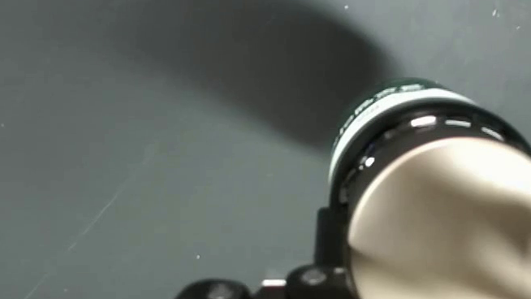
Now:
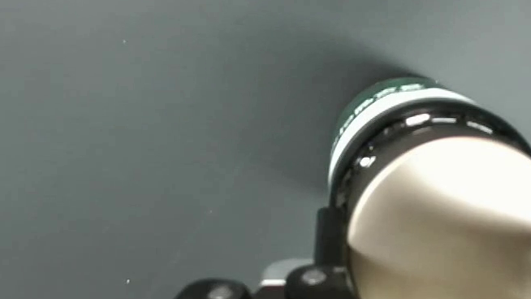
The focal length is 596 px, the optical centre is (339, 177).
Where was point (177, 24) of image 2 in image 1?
out of view
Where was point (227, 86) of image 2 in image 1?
[11, 0]
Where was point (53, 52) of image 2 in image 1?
out of view
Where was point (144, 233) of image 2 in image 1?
out of view
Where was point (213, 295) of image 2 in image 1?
on the gripper
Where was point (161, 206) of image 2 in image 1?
out of view
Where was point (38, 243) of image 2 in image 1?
out of view
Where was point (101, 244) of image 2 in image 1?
out of view
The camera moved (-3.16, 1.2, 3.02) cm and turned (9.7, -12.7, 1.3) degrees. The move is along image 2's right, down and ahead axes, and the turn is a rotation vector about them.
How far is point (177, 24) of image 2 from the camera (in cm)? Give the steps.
Match in image 1: out of view, so can't triangulate
Depth ≈ 24.5 cm
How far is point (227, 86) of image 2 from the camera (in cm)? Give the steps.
Match in image 1: (11, 0)
Lens distortion: small
Without the rotation = (11, 0) rotated by (-9.7, 12.7, -1.3) degrees = (172, 121)
Disparity in x = 172 - 227 = -55 px
Pixels from centre = 172 - 339 = -167 px
Depth = (focal length * move right - pixels from centre * move ahead) / disparity = (596 * (-3.16) - (-167) * 3.02) / (-55) = (-1883.36 - (-504.34)) / (-55) = -1379.02 / (-55) = 25.1 cm
